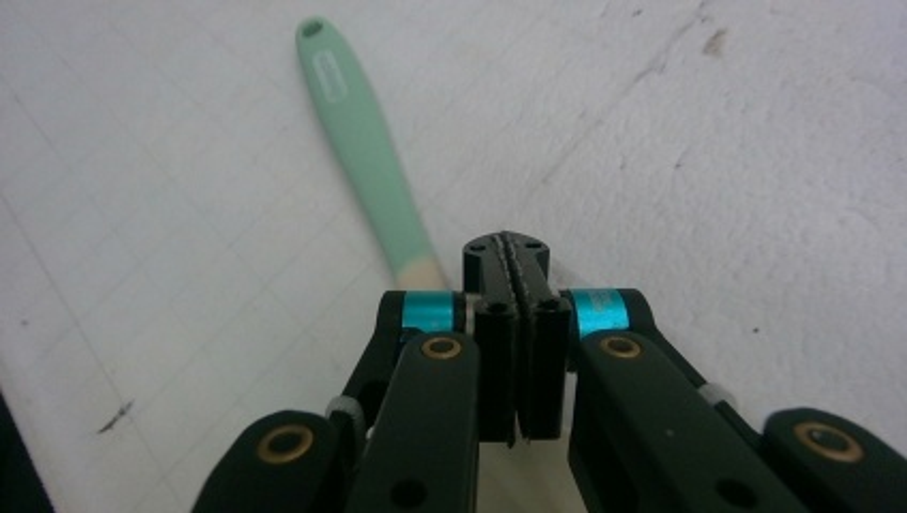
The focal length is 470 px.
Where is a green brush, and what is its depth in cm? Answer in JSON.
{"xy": [369, 150], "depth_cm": 13.9}
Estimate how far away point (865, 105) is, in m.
0.116
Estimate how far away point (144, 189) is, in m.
0.157
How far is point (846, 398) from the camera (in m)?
0.090
